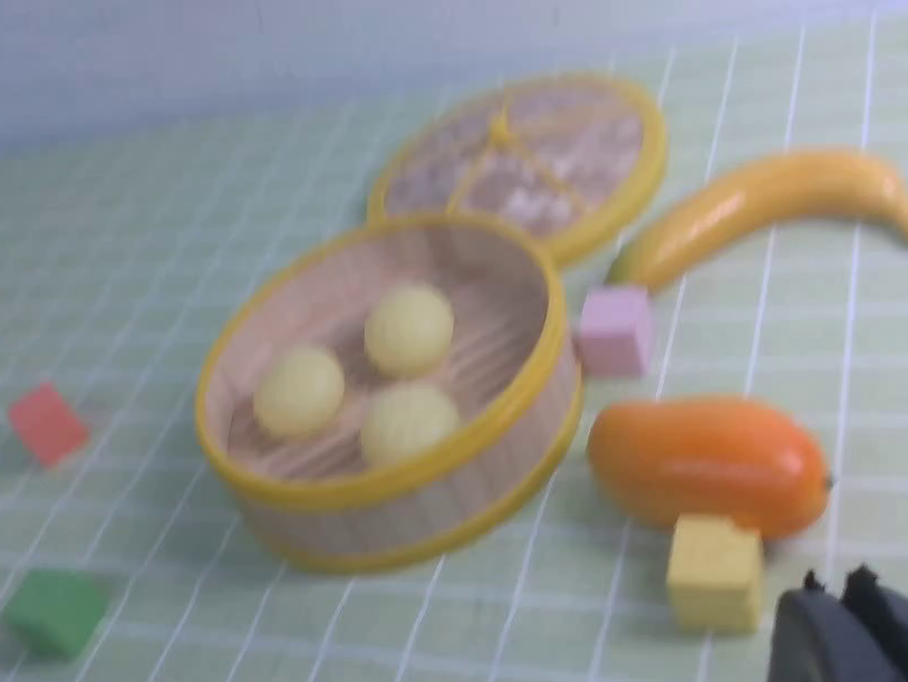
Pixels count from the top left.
the yellow cube aperture needed:
3.8 centimetres.
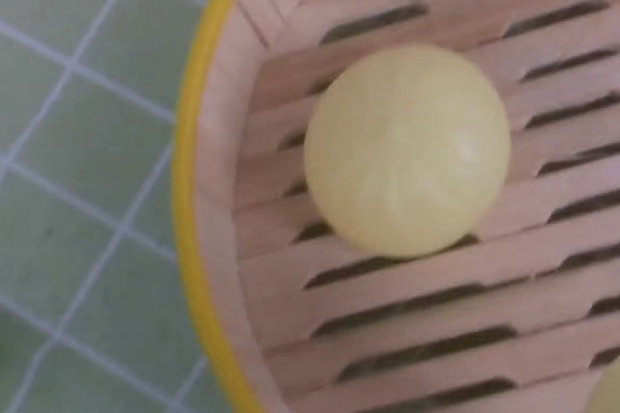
the resting bun aperture needed:
5.7 centimetres.
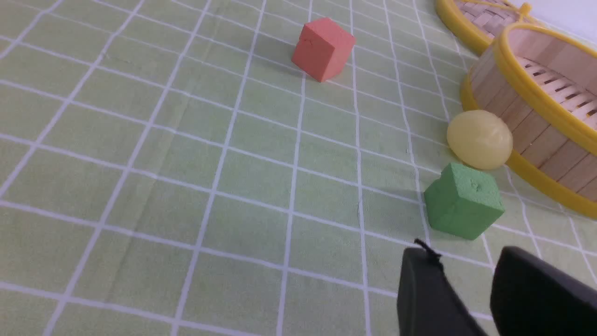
the green cube aperture needed:
5.1 centimetres.
